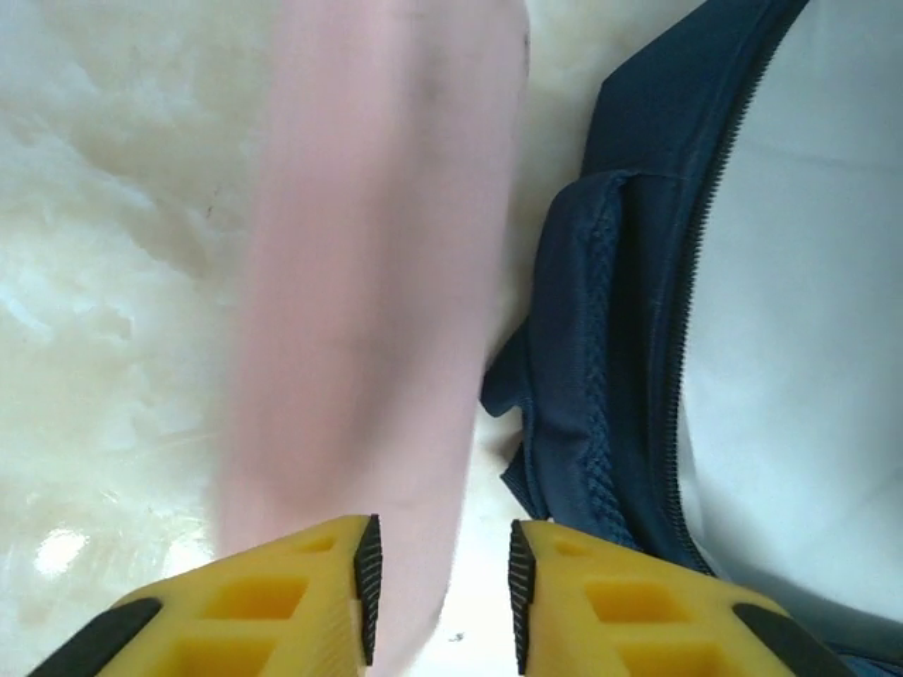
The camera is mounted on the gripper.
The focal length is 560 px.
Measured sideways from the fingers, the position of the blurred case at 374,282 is 1 inch left.
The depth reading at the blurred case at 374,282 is 7 inches.
